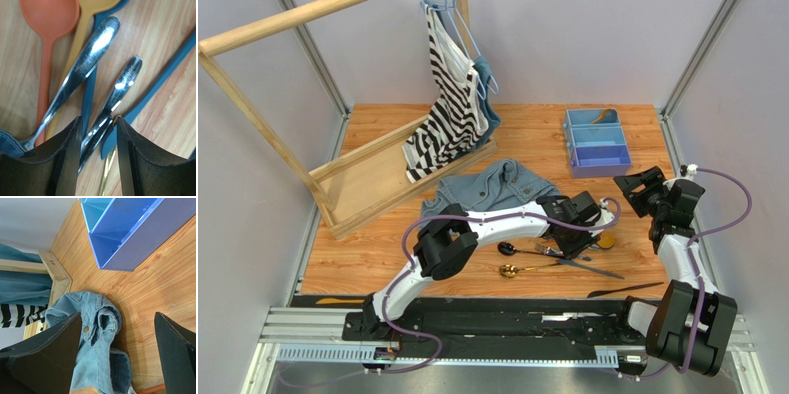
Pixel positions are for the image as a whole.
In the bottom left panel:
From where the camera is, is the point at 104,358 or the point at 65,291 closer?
the point at 104,358

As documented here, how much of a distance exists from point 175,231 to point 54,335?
0.769ft

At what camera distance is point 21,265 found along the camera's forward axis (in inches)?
22.36

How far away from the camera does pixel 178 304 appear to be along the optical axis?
245 mm

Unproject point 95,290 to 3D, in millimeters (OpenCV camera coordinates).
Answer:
(-5, -14, 438)

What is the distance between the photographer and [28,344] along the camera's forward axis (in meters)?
0.084

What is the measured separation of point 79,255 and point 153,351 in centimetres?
34.7

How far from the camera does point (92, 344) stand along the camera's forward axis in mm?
402

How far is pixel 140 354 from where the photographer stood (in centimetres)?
30.5

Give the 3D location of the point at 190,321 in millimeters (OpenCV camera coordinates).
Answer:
(127, 35, 228)

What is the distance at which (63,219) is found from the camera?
24.08 inches

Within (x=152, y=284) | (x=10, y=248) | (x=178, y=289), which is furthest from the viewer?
(x=10, y=248)

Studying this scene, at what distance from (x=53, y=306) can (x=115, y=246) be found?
0.687ft

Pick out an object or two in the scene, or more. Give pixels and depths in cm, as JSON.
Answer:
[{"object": "tray", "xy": [142, 230], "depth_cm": 22.5}]

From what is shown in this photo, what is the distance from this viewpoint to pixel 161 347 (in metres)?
0.115

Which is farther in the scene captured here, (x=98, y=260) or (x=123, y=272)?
(x=123, y=272)

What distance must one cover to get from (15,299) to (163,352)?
467 millimetres

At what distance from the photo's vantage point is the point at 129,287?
1.097 feet
